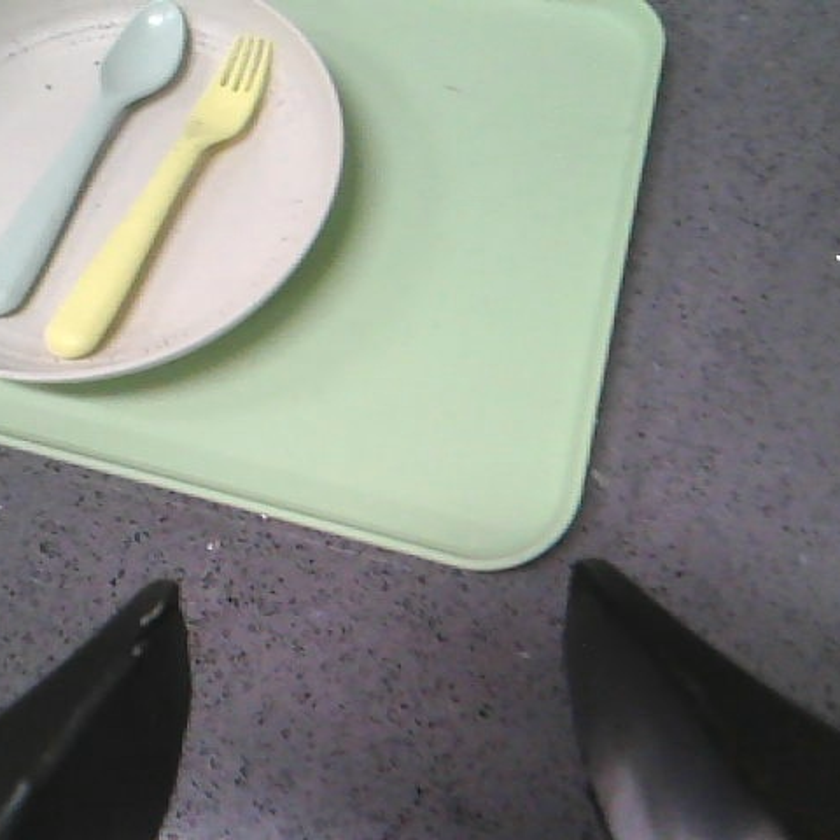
Query: sideways move needed to align with the light-green tray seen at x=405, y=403?
Result: 9 mm right.
Query: gripper to the fork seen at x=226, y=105: go left or go right?
Result: Left.
Query: From what the wrist cam shows, up or down to be dead-on the fork?
Result: Up.
Query: For alignment with the spoon, how should the TCP move sideways and vertically in the tool frame?
Result: 100 mm left, 78 mm up.
